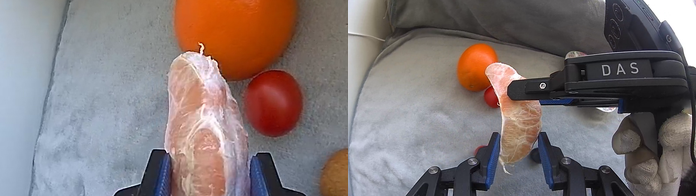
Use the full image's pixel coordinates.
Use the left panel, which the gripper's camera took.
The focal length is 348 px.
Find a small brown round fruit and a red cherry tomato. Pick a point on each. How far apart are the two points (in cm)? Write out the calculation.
Small brown round fruit: at (346, 178), depth ≈ 13.5 cm
Red cherry tomato: at (273, 103), depth ≈ 16.3 cm
Gap across the image ≈ 4.1 cm
Depth gap = 16.3 − 13.5 = 2.8 cm
Straight-line distance = √(gap across the image² + depth gap²) = √(4.1² + 2.8²) = 5.0 cm
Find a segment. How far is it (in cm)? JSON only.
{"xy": [205, 164], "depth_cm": 11.0}
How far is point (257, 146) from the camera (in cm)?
18.9
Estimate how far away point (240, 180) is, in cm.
11.3
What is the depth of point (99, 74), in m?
0.30
